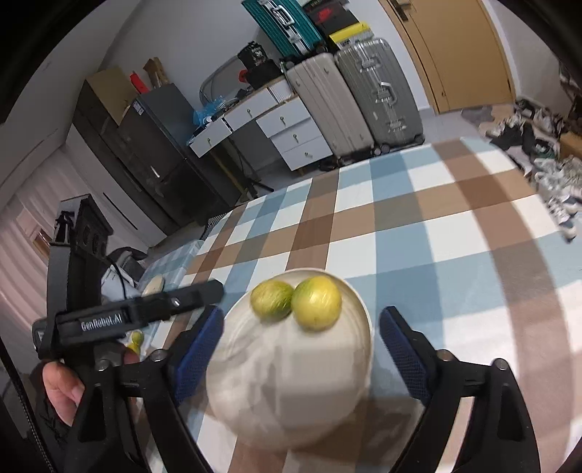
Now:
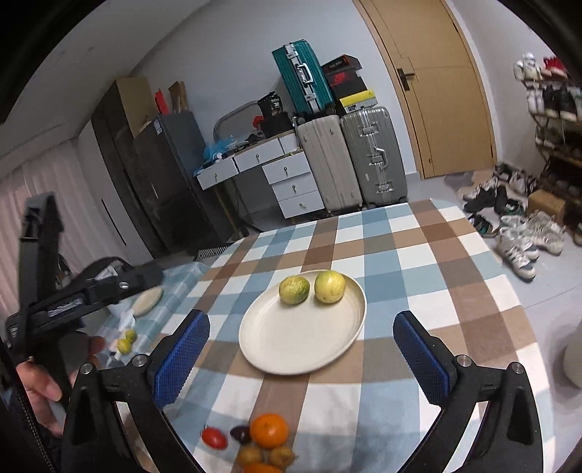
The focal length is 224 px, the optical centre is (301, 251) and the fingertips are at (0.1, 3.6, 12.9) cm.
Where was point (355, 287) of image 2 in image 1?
[355, 301]
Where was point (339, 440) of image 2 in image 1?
out of view
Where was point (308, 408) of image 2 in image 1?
out of view
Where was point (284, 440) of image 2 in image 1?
out of view
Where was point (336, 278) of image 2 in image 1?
[323, 294]
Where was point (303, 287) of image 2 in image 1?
[283, 299]
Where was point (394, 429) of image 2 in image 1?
out of view
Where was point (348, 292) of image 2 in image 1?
[347, 307]
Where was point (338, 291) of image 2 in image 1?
[327, 314]
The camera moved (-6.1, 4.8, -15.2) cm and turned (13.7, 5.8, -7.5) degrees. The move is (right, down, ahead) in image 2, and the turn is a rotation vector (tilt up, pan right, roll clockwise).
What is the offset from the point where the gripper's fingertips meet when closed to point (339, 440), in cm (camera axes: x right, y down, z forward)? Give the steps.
In image 1: out of view, so can't triangulate
Estimated depth ~ 17.2 cm
Right of the camera ~ 4.1 cm
Down from the camera ~ 20.1 cm
Offset = (right, down, depth) - fingertips = (4.1, 20.1, 17.2) - (0.1, 3.6, 12.9) = (4.0, 16.5, 4.3) cm
Between the fingers? no
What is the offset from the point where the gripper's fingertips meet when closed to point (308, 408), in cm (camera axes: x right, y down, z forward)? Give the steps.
In image 1: out of view, so can't triangulate
Estimated depth ~ 21.9 cm
Right of the camera ~ 0.8 cm
Down from the camera ~ 18.7 cm
Offset = (right, down, depth) - fingertips = (0.8, 18.7, 21.9) - (0.1, 3.6, 12.9) = (0.7, 15.1, 9.0) cm
Between the fingers? no
